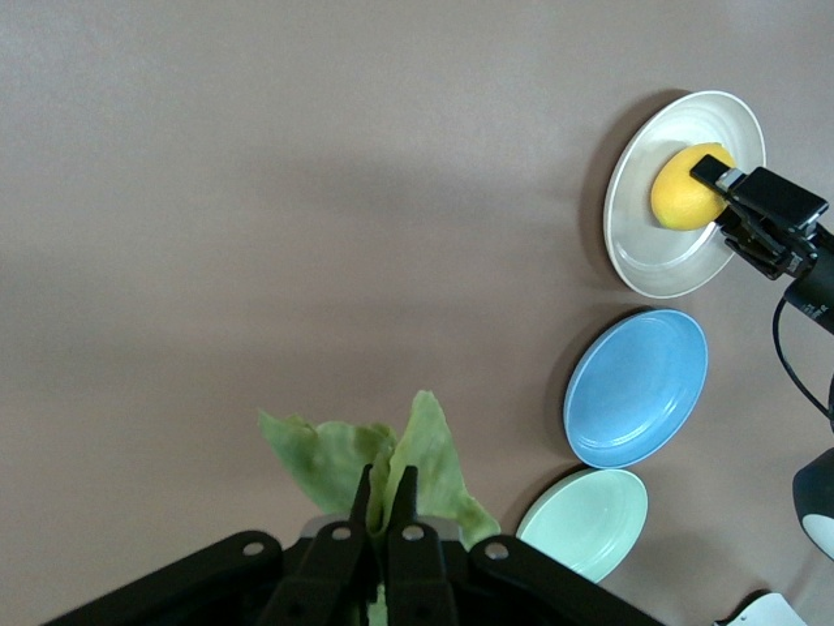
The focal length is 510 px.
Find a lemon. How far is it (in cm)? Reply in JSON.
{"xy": [684, 205], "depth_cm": 45.1}
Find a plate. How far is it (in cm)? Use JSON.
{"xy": [635, 385], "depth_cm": 57.8}
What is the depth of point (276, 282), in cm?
39.2
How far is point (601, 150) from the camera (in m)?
0.459
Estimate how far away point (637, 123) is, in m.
0.464
